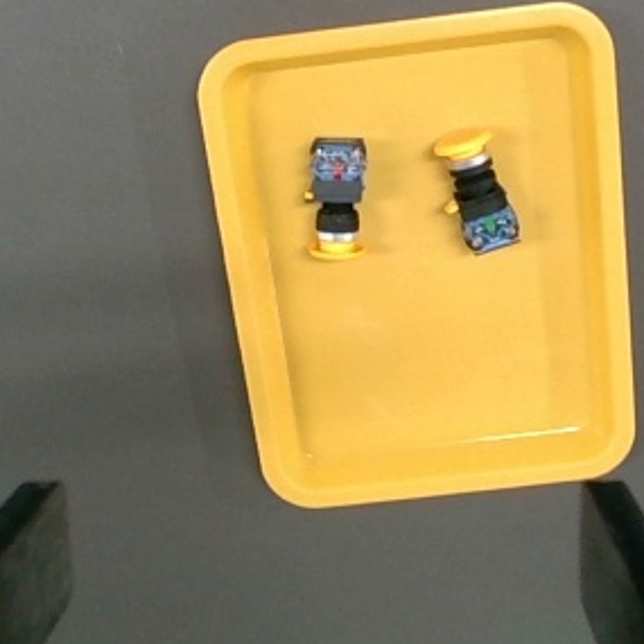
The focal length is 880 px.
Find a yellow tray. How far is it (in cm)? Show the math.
Pixel: (416, 369)
Endpoints: (400, 21), (455, 490)
Apparent size = sqrt((455 - 400)^2 + (490 - 21)^2) = 472 px
Real size: about 33.1 cm
Depth = focal length * real size / apparent size = 880 * 33.1 / 472 = 61.7 cm
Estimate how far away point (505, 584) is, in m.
0.669
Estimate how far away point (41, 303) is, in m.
0.624
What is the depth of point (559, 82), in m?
0.581
